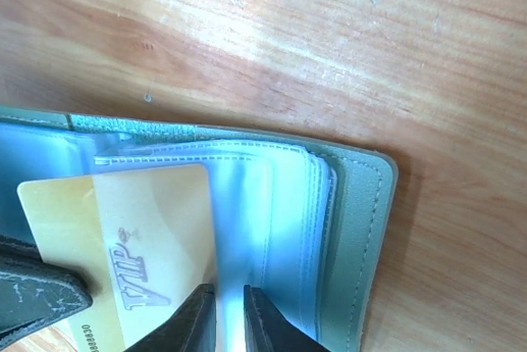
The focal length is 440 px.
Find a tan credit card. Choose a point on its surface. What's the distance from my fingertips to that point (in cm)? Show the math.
Where the fingertips would meet: pixel (218, 294), depth: about 14.9 cm
Tan credit card: pixel (121, 223), depth: about 13.6 cm
Forward = object depth - fingertip depth = 13.6 - 14.9 = -1.3 cm
Right of the fingertips: about -3.0 cm
Down from the fingertips: about -2.3 cm
Total distance = sqrt(forward^2 + right^2 + down^2) = sqrt((-1.3)^2 + (-3.0)^2 + (-2.3)^2) = 4.0 cm
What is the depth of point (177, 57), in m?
0.132
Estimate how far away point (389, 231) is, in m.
0.120
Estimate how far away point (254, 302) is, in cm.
12.2
